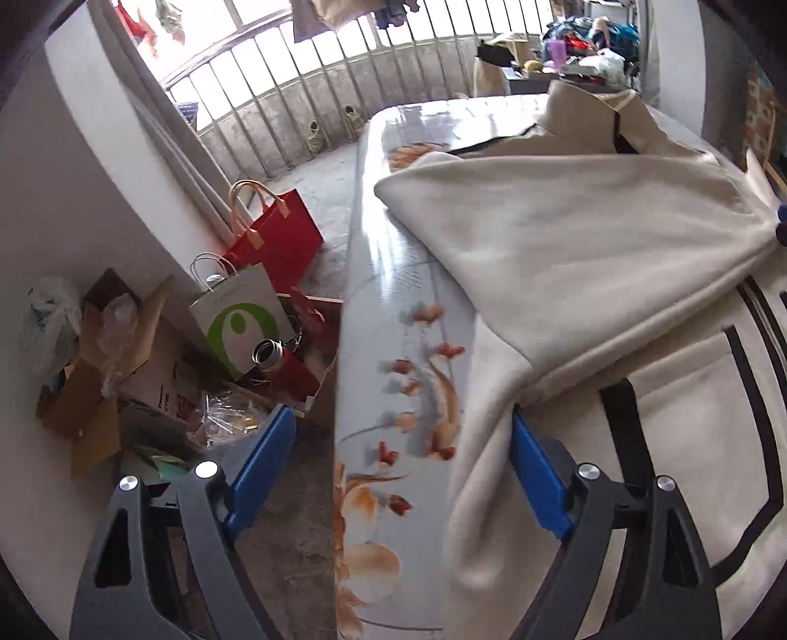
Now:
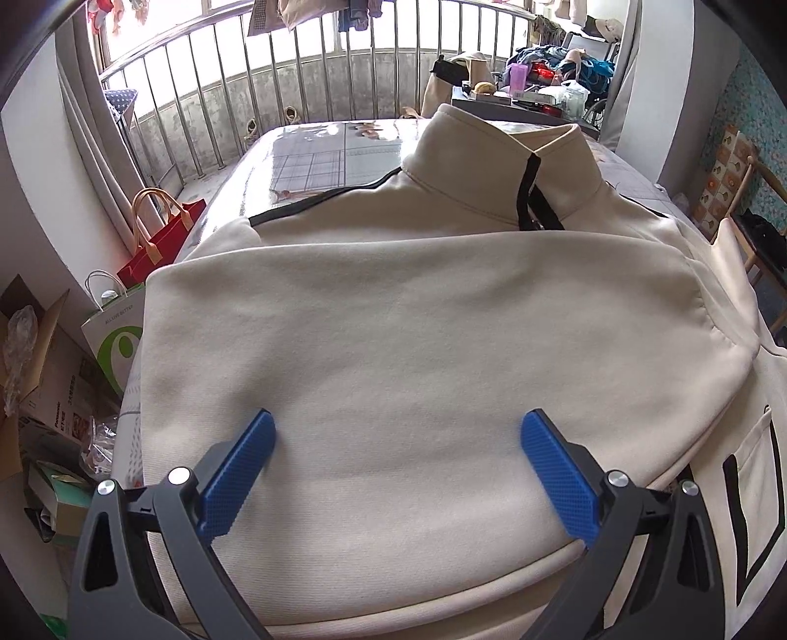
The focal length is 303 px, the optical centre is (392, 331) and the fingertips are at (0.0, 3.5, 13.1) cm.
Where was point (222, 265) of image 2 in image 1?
[457, 166]
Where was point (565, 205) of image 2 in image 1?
[640, 145]
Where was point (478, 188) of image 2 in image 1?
[589, 134]
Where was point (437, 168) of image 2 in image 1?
[560, 122]
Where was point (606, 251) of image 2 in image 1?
[673, 167]
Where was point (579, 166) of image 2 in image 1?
[643, 119]
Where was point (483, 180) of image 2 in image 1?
[590, 129]
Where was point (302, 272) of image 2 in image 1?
[518, 171]
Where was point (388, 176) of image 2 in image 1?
[529, 129]
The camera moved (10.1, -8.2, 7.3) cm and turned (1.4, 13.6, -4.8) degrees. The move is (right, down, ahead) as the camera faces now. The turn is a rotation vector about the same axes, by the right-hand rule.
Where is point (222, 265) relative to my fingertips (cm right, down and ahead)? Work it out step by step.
Match in image 1: (457, 166)
Lens distortion: too large to triangulate
Depth ≈ 14.2 cm
Right of the camera ≈ -9.2 cm
Down from the camera ≈ -3.5 cm
Offset = (right, down, depth) - fingertips = (-9.2, -3.5, 14.2) - (0.0, 3.5, 13.1) = (-9.2, -7.0, 1.1) cm
Between the fingers? no
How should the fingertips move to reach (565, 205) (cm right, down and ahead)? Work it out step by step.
Match in image 1: (640, 145)
Lens distortion: too large to triangulate
Depth ≈ 19.2 cm
Right of the camera ≈ 13.3 cm
Down from the camera ≈ -9.8 cm
Offset = (right, down, depth) - fingertips = (13.3, -9.8, 19.2) - (0.0, 3.5, 13.1) = (13.3, -13.3, 6.1) cm
Between the fingers? no
